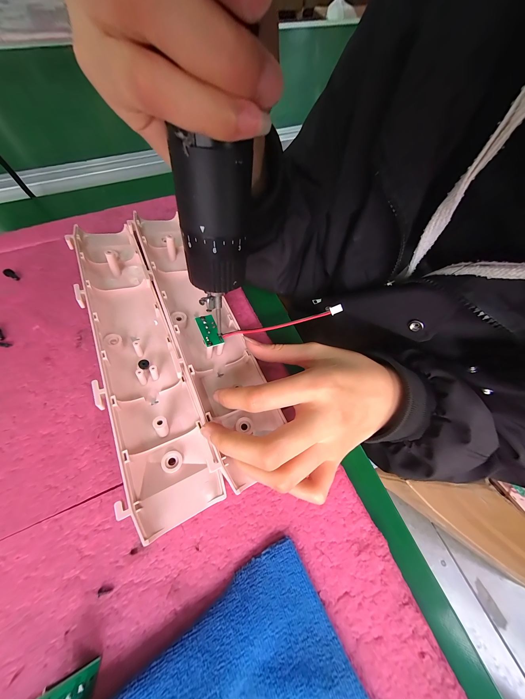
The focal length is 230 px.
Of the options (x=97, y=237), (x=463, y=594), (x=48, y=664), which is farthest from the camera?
(x=463, y=594)

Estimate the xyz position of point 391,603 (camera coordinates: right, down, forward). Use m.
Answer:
(0.074, 0.146, 0.130)

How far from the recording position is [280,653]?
114 mm

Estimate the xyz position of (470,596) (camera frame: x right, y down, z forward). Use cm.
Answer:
(68.9, 81.9, 74.5)

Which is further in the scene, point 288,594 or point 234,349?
point 234,349

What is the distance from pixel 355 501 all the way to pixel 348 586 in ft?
0.141

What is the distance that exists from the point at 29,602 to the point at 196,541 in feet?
0.303

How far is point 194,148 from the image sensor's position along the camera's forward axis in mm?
84

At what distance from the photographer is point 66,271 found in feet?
0.742

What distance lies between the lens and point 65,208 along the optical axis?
322 mm

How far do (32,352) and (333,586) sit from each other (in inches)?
10.92

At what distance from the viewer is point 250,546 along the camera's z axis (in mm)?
138

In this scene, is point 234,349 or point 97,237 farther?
point 97,237

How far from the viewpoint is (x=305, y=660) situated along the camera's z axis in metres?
0.114

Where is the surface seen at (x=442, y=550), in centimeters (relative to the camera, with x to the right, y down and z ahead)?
(62.0, 69.2, 77.5)

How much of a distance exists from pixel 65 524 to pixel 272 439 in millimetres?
144

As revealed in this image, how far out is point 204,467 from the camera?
15.3cm

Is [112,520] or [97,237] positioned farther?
[97,237]

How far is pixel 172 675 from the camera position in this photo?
107 mm

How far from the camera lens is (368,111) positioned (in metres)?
0.163

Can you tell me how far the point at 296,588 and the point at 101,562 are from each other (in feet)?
0.376

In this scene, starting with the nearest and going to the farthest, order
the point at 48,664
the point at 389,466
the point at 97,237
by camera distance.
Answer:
the point at 48,664, the point at 389,466, the point at 97,237

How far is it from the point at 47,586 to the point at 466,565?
119.0cm
